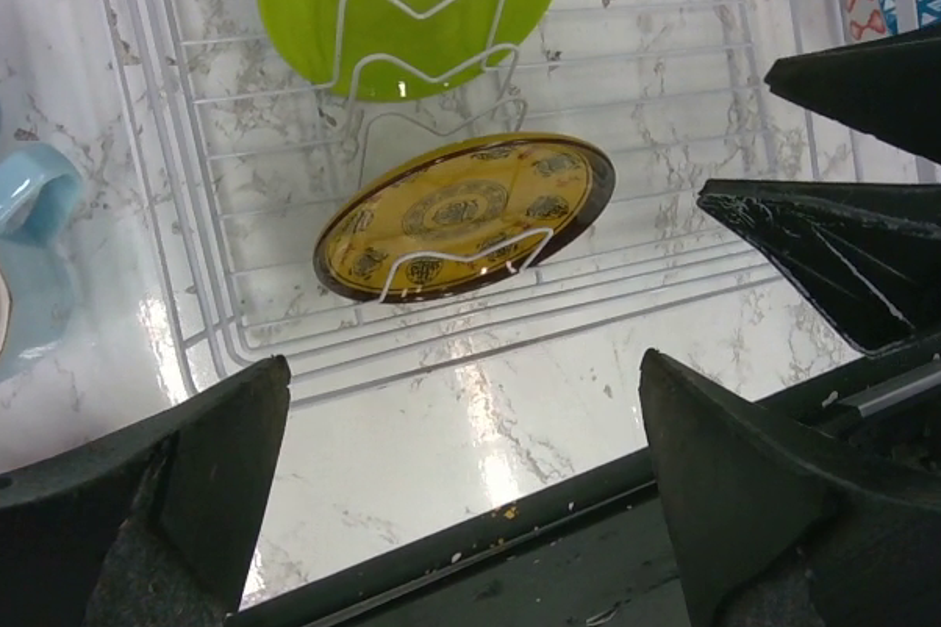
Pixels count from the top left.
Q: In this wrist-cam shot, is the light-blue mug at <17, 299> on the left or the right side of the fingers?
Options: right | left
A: left
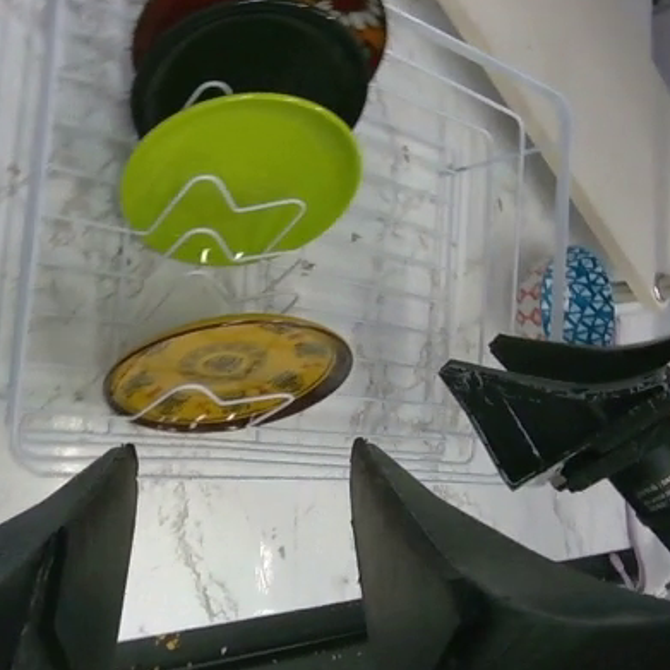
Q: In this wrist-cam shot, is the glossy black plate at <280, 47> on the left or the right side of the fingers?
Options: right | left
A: right
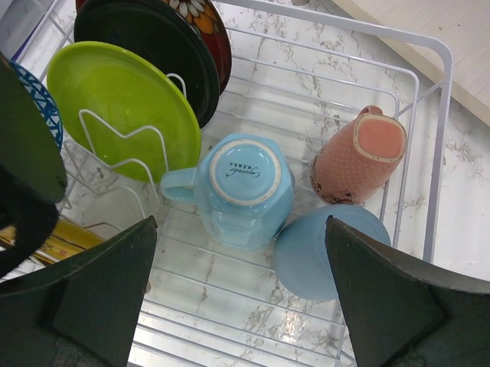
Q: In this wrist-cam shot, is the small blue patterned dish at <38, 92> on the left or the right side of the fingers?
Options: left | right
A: left
